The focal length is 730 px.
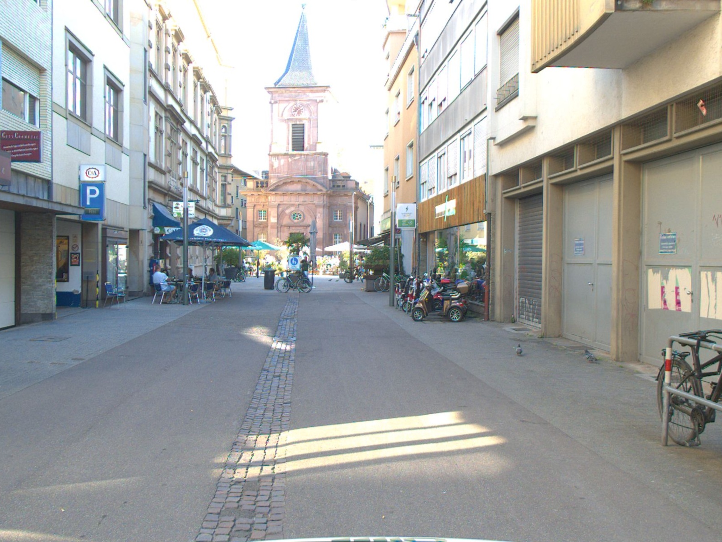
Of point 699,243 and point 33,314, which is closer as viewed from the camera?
point 699,243

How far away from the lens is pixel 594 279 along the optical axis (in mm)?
14025

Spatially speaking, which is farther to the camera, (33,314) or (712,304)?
(33,314)

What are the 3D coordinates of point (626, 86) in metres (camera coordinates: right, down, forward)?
(4.14, -2.74, 11.41)

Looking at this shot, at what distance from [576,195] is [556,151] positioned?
95 centimetres

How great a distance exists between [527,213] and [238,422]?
12604mm

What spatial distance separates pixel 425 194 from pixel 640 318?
18770 mm

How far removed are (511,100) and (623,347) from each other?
7.18m

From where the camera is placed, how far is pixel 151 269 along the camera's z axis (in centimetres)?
3019

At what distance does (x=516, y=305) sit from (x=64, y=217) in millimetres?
12158

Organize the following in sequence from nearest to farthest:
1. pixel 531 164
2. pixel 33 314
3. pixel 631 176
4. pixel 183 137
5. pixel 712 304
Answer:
pixel 712 304 < pixel 631 176 < pixel 531 164 < pixel 33 314 < pixel 183 137

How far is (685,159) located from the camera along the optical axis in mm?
10661

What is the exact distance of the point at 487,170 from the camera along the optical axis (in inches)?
777

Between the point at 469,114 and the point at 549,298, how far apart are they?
823cm

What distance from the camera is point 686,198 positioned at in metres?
10.6

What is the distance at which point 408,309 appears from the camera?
22215mm

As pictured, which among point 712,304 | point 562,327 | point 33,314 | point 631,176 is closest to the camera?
point 712,304

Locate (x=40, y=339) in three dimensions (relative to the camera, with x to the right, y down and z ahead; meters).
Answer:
(-6.05, 1.24, 13.70)

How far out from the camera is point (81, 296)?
74.8 ft

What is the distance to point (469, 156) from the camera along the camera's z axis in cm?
2229

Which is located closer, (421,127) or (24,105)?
(24,105)

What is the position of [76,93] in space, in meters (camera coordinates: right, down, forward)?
(-8.13, -4.82, 20.67)

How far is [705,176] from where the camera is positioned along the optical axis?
33.2 feet
